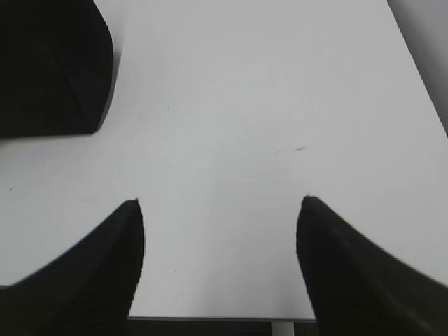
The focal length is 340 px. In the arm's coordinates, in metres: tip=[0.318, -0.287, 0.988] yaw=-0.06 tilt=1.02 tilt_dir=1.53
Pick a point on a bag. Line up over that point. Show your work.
Bag: at (49, 70)
Spot straight below the gripper: (224, 322)
Offset right in the picture: about -0.152 m
Offset up in the picture: about 0.190 m
Picture right, in the arm's axes = (cos(yaw), sin(yaw)) = (cos(-0.06), sin(-0.06)) = (0.998, -0.060)
Picture up, in the arm's axes = (-sin(yaw), cos(yaw)) = (0.060, 0.998)
Move = offset right * picture right + offset up * picture up = -0.152 * (0.998, -0.060) + 0.190 * (0.060, 0.998) = (-0.140, 0.199) m
Target = tip + move = (0.318, -0.287) + (-0.140, 0.199) = (0.178, -0.088) m
Distance to move = sqrt((-0.140)^2 + 0.199^2) = 0.243 m
Already lined up (within 0.02 m)? 0.243 >= 0.02, so no
